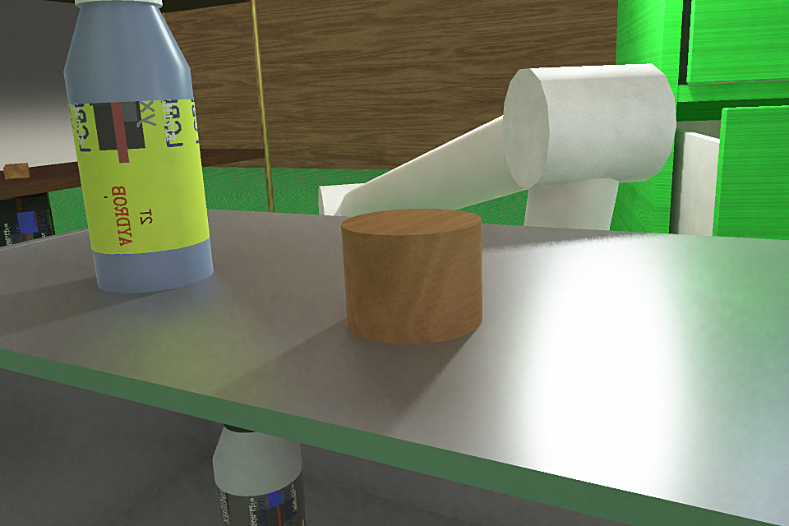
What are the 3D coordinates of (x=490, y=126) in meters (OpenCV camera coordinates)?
(0.065, -0.092, 0.447)

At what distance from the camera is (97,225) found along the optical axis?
9.65 inches

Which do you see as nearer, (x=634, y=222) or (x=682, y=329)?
(x=682, y=329)

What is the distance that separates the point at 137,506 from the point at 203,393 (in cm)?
31.5

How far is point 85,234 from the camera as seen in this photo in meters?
0.367

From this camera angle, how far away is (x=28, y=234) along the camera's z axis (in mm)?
1069

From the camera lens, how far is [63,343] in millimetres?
197

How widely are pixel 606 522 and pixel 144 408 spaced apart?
0.946 ft

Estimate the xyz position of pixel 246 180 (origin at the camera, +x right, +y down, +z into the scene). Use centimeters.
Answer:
(-84.5, -47.3, 376.8)

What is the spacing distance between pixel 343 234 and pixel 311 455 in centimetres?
28.7

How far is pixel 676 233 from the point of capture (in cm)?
57.3

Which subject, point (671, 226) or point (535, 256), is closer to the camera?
point (535, 256)

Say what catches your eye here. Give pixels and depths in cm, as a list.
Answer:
- cylinder (412, 274): 18.0 cm

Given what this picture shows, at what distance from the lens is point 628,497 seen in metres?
0.114

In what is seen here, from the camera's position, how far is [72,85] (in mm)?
234

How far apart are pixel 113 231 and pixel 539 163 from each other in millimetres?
227

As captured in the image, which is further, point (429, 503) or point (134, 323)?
point (429, 503)

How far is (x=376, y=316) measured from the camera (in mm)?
186
